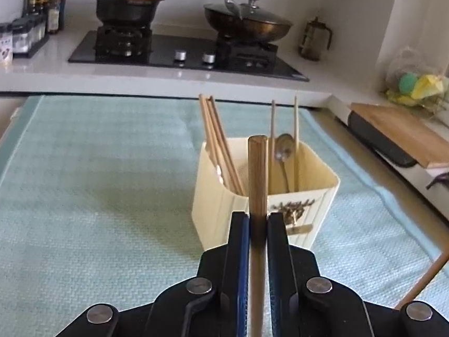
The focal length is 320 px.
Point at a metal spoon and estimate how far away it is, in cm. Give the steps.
Location: (284, 144)
Edge pixels: (284, 133), (284, 181)
Span in pixels = 181 - 133 = 48 px
True span ≈ 7.2 cm
Distance = focal length × true span / span in pixels = 320 × 7.2 / 48 = 48.0 cm
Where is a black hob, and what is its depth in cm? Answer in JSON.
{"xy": [107, 44], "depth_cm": 89.8}
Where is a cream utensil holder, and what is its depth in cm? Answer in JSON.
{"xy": [304, 210], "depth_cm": 38.7}
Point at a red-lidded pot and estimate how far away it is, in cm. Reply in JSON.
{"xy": [127, 4], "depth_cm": 86.8}
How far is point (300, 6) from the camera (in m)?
1.41
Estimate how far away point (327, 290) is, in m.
0.08
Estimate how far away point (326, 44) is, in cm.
136.8
